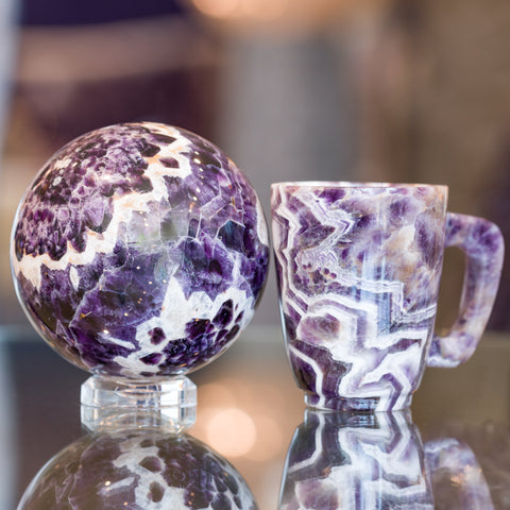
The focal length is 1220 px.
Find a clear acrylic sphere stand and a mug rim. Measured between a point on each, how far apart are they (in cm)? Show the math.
Clear acrylic sphere stand: pixel (138, 404), depth ~ 50.6 cm
Mug rim: pixel (354, 185), depth ~ 49.6 cm
Difference in the image plane ~ 12.7 cm
Depth difference = 50.6 - 49.6 = 1.0 cm
Straight-line distance = sqrt(difference in the image plane**2 + depth difference**2) = sqrt(12.7**2 + 1.0**2) = 12.7 cm
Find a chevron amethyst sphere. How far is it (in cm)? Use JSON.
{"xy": [140, 252], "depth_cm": 46.5}
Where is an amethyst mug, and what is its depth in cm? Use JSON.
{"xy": [375, 288], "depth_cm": 49.0}
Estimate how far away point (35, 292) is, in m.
0.483
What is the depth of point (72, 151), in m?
0.489
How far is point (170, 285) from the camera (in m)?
0.469
